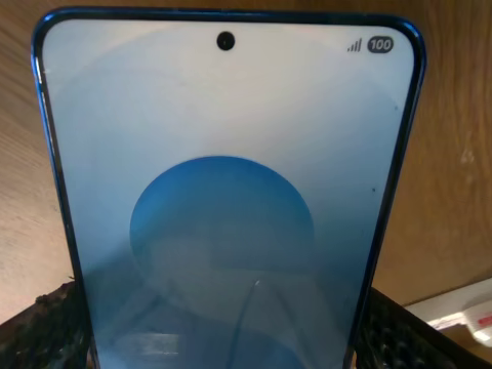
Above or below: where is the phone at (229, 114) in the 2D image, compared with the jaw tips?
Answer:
Above
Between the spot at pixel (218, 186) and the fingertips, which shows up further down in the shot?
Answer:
The fingertips
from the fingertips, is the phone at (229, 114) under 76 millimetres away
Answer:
Yes
